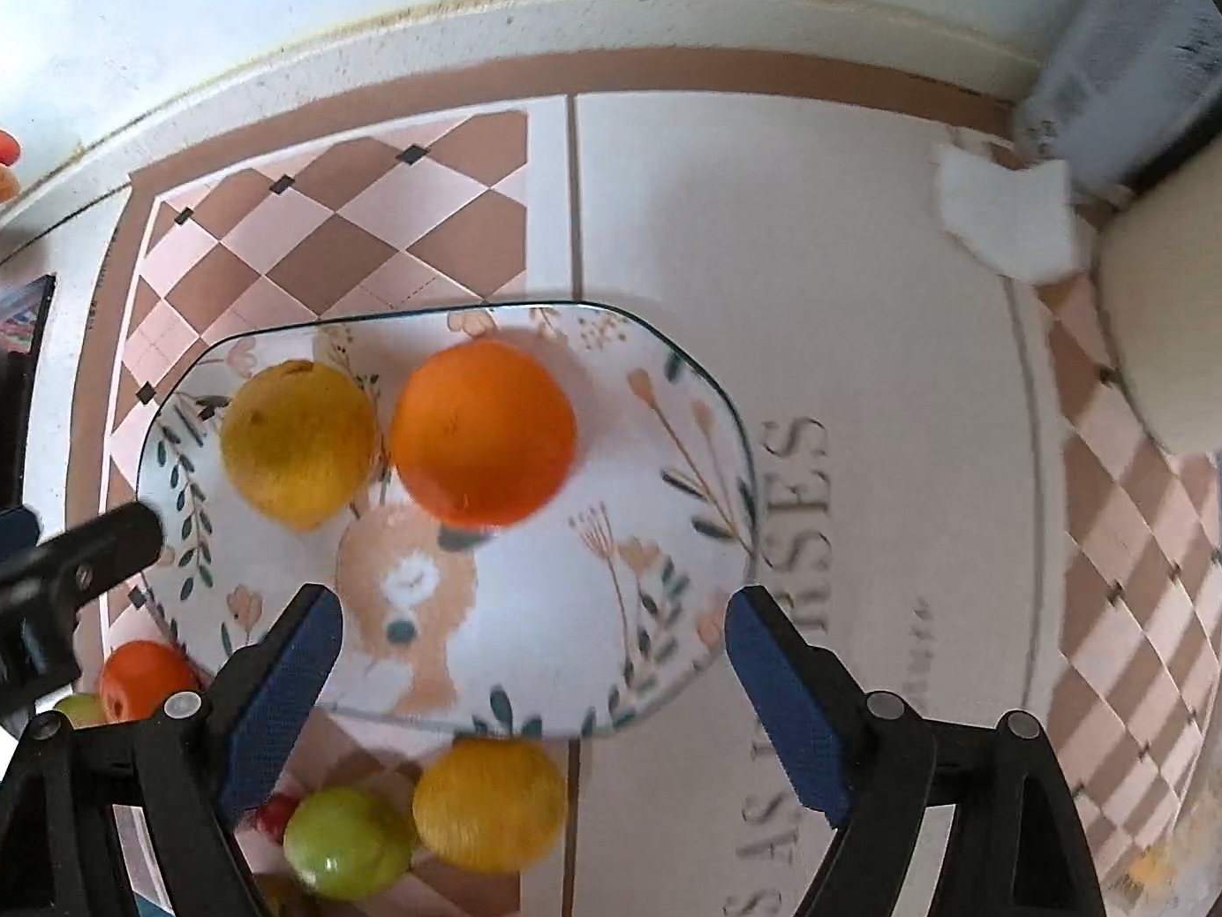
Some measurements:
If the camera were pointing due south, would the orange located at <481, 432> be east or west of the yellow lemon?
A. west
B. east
A
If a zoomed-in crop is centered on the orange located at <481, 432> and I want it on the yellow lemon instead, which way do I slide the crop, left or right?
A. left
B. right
A
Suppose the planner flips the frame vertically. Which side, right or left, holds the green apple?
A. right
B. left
B
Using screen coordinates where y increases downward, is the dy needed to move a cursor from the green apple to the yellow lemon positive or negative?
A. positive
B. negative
B
